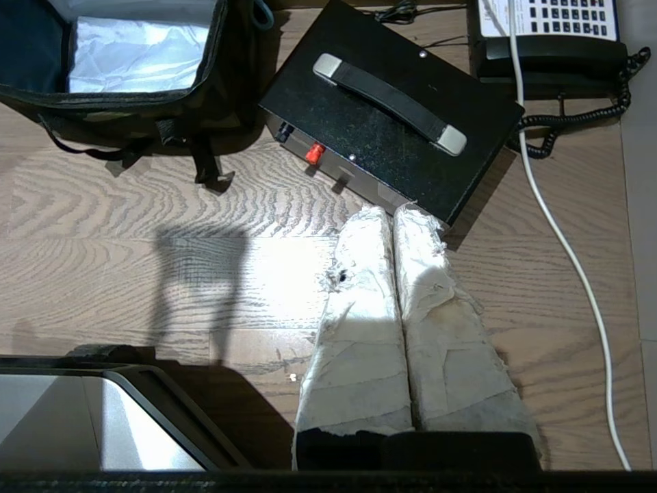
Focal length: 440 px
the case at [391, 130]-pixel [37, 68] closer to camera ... The case at [391, 130].
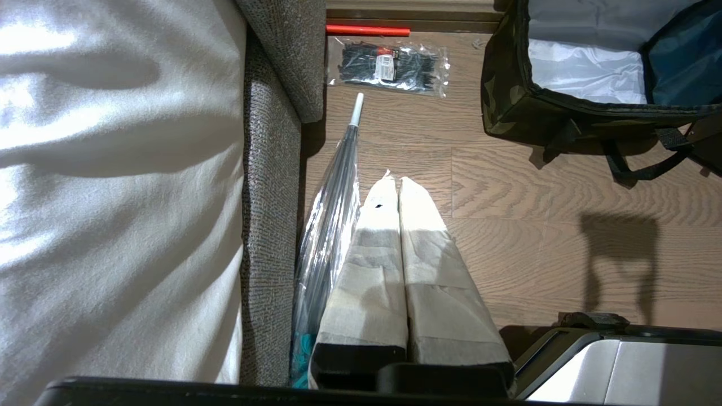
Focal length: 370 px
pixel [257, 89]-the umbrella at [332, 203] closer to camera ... Pixel [257, 89].
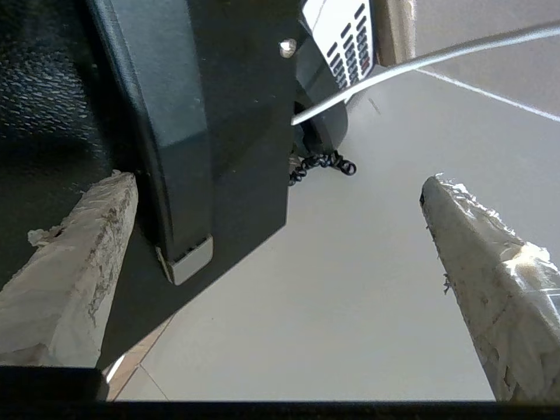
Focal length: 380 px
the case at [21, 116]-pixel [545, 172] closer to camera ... The case at [21, 116].
